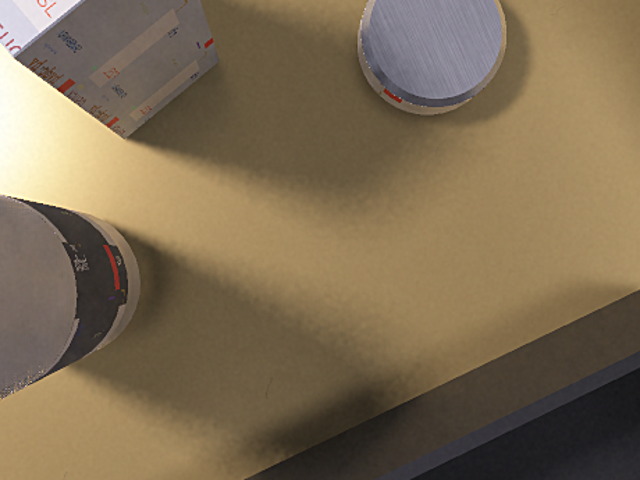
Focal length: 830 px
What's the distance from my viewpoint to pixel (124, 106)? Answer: 44.6 cm
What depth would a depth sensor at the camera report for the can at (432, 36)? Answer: 47.9 cm
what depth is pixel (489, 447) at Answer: 50.9 cm
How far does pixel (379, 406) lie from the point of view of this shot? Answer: 50.9 cm
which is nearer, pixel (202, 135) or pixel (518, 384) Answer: Pixel (518, 384)
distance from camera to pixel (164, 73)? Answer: 44.7 cm
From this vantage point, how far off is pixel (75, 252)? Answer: 36.4 cm
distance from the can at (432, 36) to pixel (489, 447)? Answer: 24.9 cm
